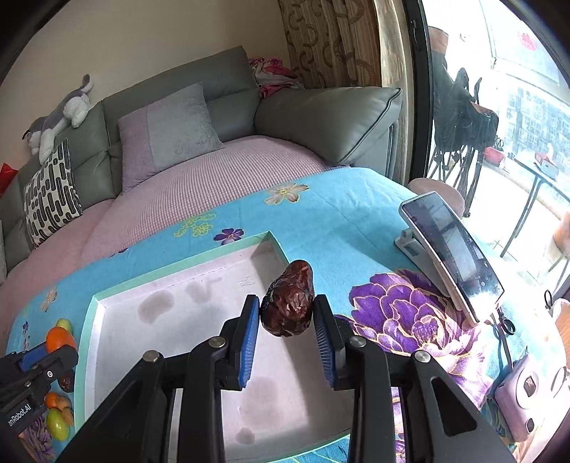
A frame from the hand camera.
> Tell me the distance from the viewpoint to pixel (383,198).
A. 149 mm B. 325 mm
B.
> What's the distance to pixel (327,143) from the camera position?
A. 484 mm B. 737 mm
A.
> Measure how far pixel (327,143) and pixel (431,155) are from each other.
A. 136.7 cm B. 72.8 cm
B.
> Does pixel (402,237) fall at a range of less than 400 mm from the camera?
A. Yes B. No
A.
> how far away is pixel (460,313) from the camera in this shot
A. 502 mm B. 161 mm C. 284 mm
B.
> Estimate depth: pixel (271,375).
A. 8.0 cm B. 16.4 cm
B.
